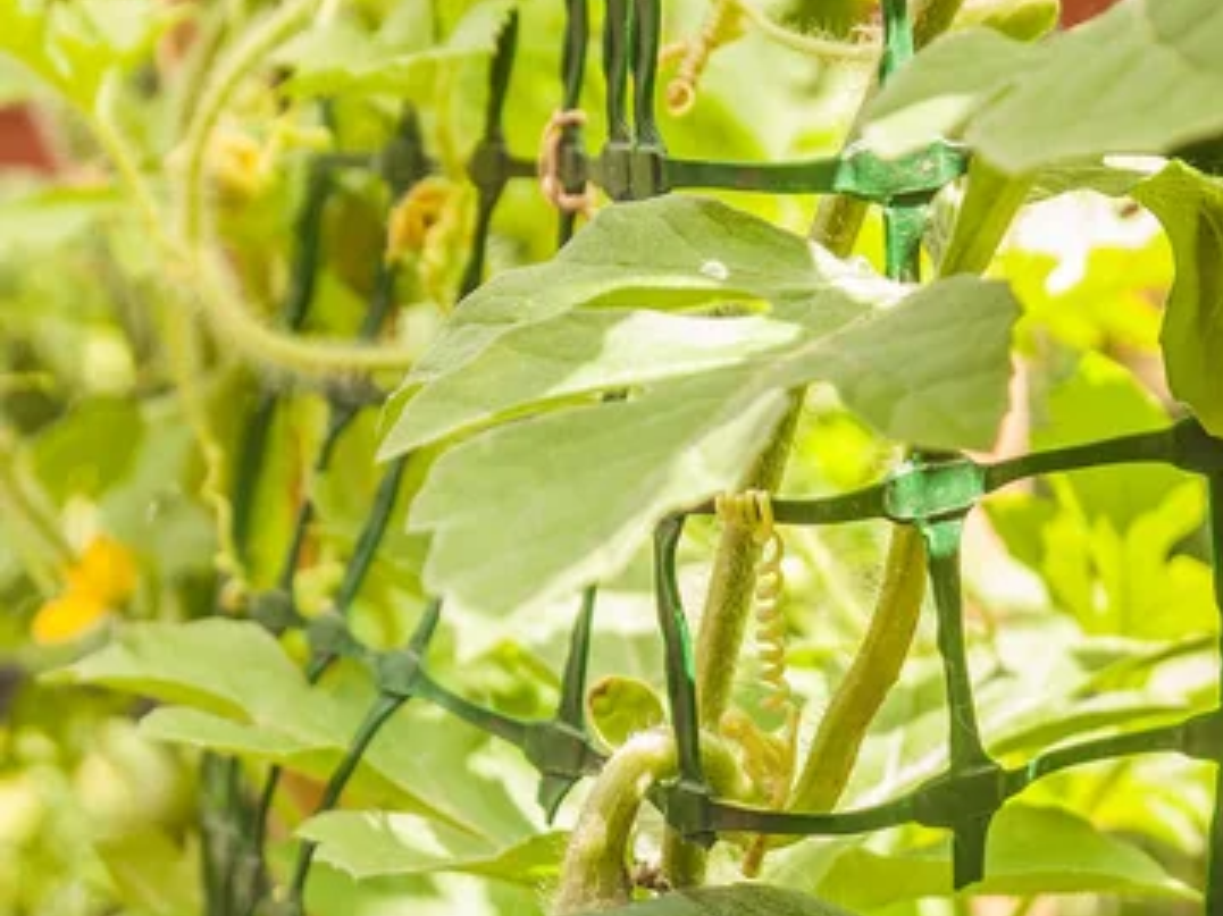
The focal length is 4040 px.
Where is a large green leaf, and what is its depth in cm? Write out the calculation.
Pixel: (669, 379)
Endpoints: (390, 454), (996, 284)
Apparent size = sqrt((996 - 390)^2 + (454 - 284)^2) = 629 px
Actual size ≈ 11.0 cm
Distance = focal length * actual size / apparent size = 4040 * 11.0 / 629 = 70.7 cm
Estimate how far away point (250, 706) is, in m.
0.94
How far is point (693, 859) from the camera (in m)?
0.86
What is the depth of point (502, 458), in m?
0.70
